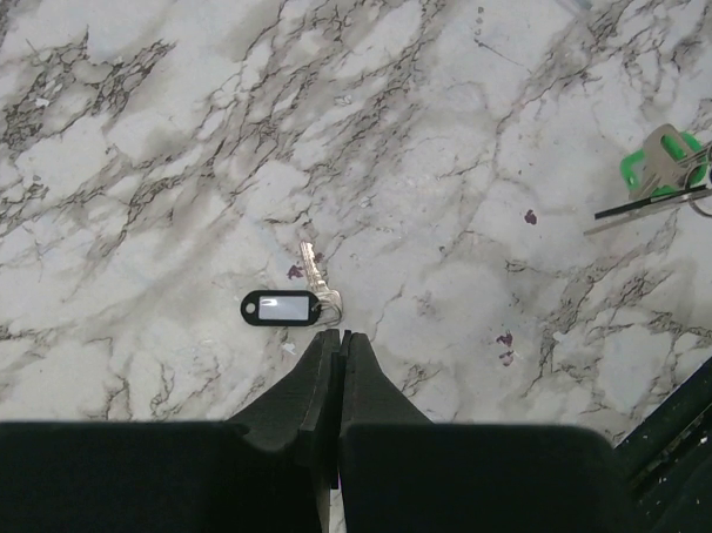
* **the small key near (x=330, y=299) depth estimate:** 28.3 centimeters.
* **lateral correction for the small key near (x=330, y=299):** 1.4 centimeters to the left.
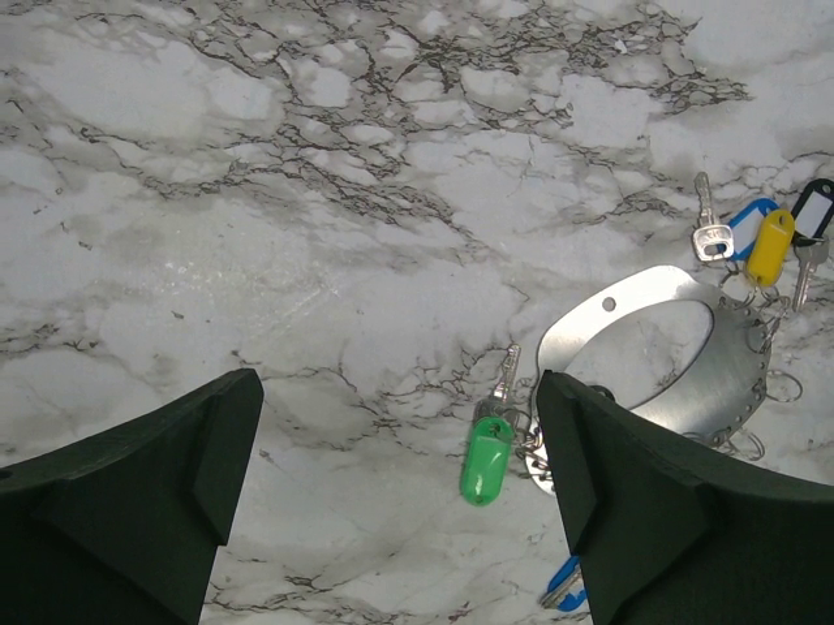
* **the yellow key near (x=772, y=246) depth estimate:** 30.6 centimeters.
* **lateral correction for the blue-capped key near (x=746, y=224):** 20.5 centimeters to the right.
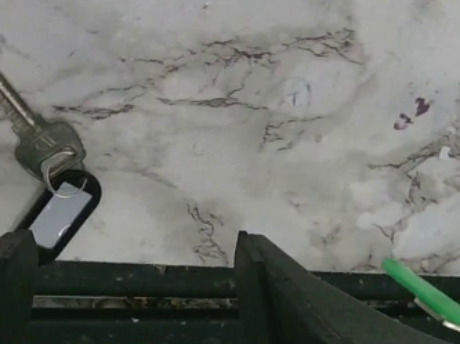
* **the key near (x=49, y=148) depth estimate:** 20.4 centimeters.
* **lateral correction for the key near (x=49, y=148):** 3.5 centimeters to the left.
